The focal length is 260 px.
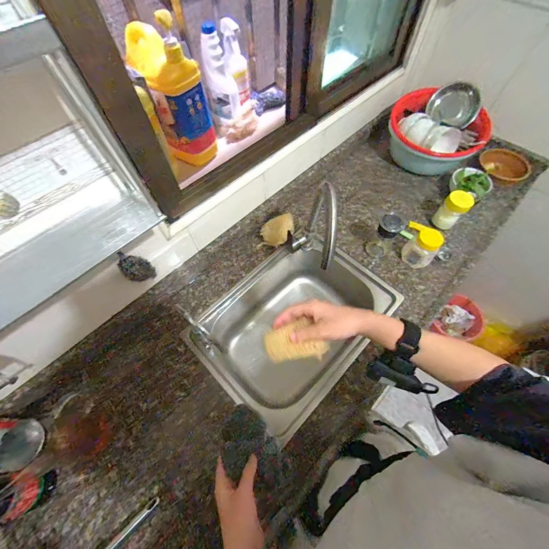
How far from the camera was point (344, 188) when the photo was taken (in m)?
0.888

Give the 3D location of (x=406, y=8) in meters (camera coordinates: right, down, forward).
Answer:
(0.414, -0.835, 0.813)

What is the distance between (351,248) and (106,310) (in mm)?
671

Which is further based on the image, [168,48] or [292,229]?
[292,229]

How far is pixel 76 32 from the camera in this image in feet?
1.003

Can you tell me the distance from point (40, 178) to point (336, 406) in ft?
2.104

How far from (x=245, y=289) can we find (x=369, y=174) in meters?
0.612

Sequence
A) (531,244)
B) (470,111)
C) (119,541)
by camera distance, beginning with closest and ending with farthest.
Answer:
(119,541), (470,111), (531,244)

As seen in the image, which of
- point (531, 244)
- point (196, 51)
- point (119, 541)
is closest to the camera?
point (119, 541)

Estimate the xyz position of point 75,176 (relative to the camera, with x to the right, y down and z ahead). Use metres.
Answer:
(-0.285, -0.140, 0.372)

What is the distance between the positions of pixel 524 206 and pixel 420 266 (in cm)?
79.9

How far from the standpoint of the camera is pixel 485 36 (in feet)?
3.108

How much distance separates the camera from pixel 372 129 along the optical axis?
1.002 metres

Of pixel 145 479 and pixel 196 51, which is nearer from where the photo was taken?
pixel 145 479

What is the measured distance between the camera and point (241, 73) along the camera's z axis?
0.689 meters

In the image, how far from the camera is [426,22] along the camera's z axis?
89.4 cm

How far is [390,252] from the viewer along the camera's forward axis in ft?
2.454

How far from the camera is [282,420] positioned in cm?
55.2

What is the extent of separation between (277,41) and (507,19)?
746 millimetres

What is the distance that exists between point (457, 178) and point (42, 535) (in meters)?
1.320

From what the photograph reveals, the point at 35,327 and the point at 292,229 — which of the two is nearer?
the point at 35,327

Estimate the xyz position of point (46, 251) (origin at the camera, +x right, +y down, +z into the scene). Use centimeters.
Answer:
(-34.6, -3.5, 39.3)

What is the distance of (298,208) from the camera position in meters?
0.856
